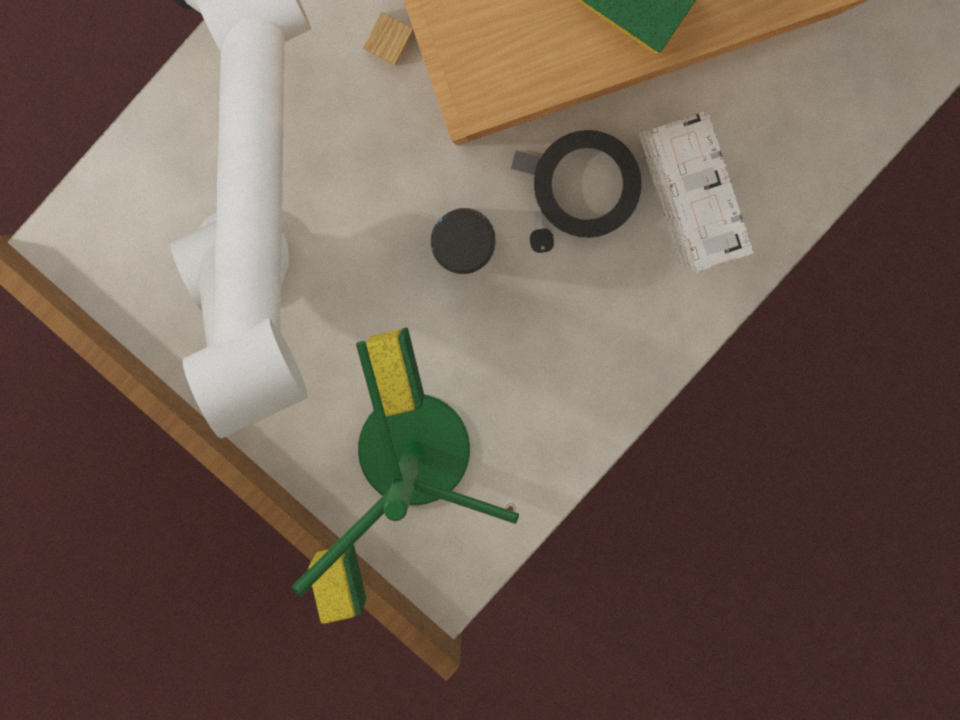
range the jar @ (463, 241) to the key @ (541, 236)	0.5 feet.
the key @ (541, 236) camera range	8.2 feet.
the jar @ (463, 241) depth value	7.8 feet.
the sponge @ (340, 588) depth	7.5 feet.
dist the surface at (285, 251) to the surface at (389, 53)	0.8 feet.
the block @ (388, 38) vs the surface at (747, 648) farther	The surface at (747, 648).
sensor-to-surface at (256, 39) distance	7.3 feet.
